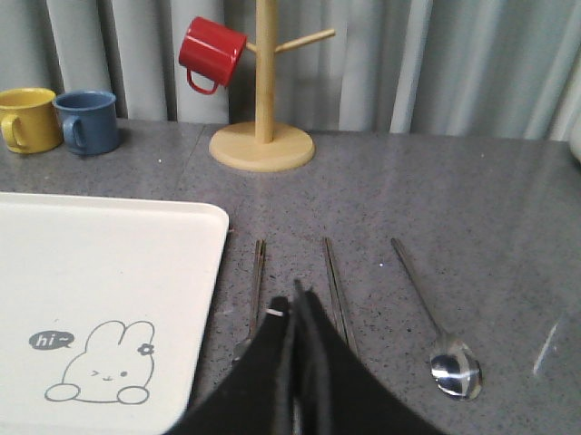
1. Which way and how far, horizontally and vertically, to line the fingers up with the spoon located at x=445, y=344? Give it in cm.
right: 11.9 cm; down: 15.3 cm
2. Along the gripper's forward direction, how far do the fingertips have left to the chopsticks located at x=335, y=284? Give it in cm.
about 25.4 cm
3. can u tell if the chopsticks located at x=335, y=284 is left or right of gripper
right
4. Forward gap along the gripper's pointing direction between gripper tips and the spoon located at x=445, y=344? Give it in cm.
about 19.4 cm
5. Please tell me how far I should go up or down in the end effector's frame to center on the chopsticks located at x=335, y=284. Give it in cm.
down: 13.5 cm
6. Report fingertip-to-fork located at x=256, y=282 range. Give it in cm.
about 28.7 cm
